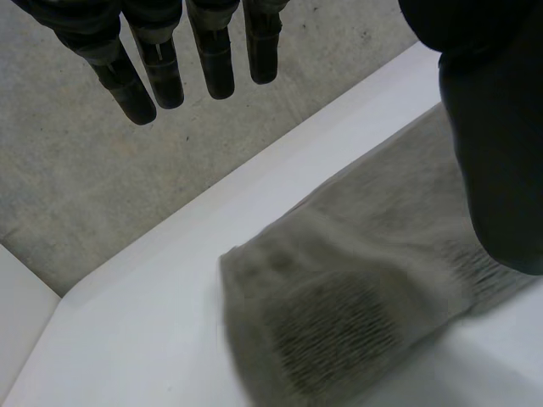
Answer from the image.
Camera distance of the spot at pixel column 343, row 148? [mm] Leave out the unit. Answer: 443
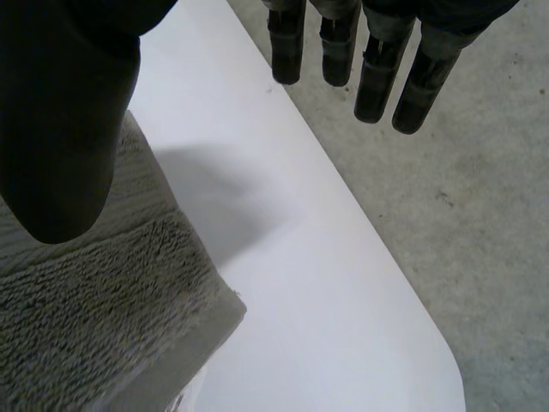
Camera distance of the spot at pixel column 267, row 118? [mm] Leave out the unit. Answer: 438
